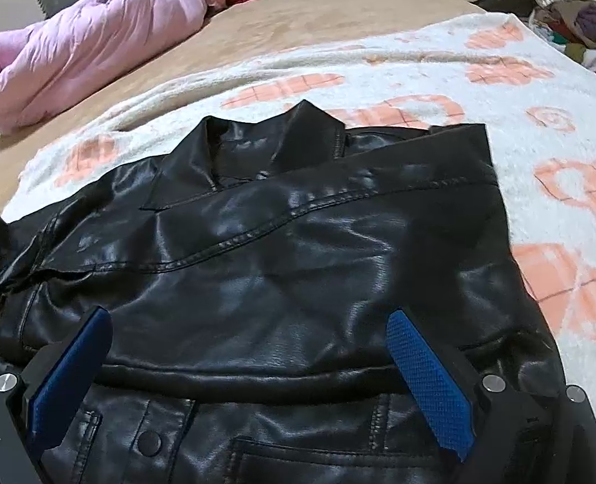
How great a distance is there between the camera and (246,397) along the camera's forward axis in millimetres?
175

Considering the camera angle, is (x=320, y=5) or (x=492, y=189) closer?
(x=492, y=189)

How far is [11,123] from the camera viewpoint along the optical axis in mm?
810

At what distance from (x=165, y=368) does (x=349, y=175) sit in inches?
6.87

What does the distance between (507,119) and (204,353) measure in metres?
0.367

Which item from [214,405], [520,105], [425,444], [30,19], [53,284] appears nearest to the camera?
[425,444]

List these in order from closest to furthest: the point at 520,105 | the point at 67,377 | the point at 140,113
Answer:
the point at 67,377 → the point at 520,105 → the point at 140,113

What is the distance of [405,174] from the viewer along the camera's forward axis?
8.79 inches

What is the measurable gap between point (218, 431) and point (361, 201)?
0.530 feet

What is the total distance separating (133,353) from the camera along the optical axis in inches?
7.69

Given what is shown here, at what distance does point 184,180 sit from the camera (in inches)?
12.26

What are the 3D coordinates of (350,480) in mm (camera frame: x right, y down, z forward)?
(30, 118, 138)

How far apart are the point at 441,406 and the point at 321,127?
279 mm

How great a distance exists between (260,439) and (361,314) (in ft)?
0.279

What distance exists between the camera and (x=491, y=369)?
6.11 inches

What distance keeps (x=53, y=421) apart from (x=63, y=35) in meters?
1.063

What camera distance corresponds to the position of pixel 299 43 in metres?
0.616

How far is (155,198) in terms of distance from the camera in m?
0.304

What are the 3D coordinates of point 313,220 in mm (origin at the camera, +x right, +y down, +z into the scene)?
(10, -14, 219)

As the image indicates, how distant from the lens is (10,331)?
0.679 feet

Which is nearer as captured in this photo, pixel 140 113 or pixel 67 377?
pixel 67 377

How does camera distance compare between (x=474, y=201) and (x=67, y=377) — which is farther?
(x=474, y=201)

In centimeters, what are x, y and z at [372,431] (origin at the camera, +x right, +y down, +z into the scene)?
(4.1, 9.8, 15.4)
